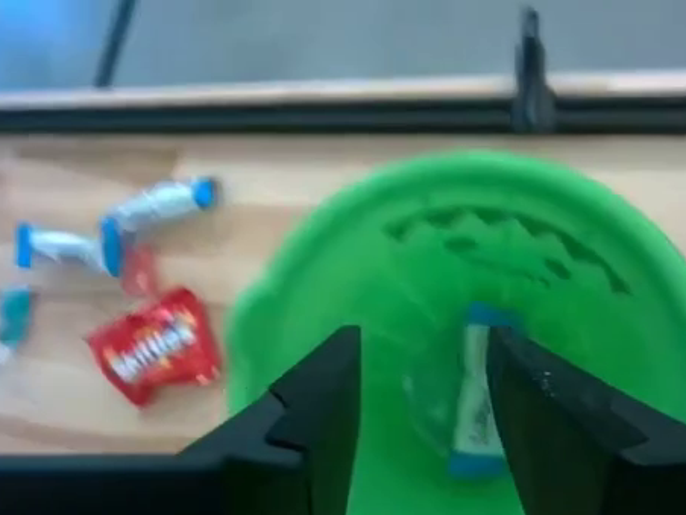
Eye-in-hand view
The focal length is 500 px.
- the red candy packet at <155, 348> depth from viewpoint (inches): 13.0
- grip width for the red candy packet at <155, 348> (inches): 3.0
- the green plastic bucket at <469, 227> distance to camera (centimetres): 22.0
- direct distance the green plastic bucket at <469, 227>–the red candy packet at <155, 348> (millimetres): 232
